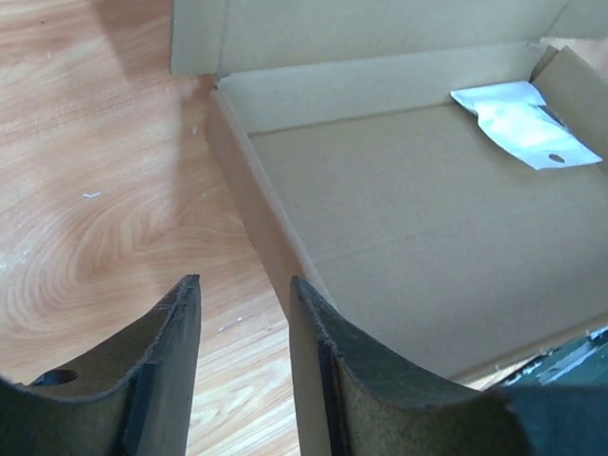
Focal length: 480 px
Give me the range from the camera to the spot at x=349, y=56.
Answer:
Around 22.0 cm.
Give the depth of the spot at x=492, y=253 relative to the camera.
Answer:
Around 21.2 cm.
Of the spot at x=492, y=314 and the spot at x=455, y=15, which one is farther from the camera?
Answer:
The spot at x=455, y=15.
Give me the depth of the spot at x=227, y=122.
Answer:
Around 18.7 cm.
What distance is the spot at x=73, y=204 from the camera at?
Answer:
Around 18.7 cm.
